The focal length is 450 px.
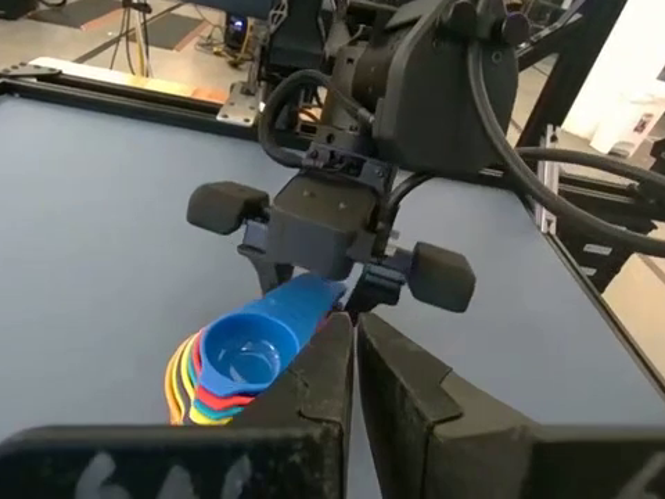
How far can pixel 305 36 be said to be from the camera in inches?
20.79

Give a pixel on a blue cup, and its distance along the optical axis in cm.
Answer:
[237,351], 22.4 cm

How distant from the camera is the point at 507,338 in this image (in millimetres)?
398

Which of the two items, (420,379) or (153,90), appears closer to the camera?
(420,379)

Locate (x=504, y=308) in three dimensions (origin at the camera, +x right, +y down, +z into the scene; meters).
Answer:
(0.164, 0.056, 0.433)

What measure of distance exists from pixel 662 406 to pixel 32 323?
1.602ft

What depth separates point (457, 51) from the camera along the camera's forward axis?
183mm

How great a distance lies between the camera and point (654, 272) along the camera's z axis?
2325 mm

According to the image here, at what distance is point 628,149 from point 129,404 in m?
4.125

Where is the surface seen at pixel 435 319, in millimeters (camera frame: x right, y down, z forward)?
(90, 62, 398)

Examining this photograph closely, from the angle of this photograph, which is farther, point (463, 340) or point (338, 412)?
point (463, 340)

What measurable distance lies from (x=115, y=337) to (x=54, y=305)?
55 millimetres

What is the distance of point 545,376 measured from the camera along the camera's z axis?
37.1cm

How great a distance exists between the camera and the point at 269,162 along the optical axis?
22.49 inches

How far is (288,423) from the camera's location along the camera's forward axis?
0.188ft

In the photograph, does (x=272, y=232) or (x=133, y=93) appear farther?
(x=133, y=93)

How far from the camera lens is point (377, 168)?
239mm

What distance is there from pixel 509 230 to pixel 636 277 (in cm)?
210.1
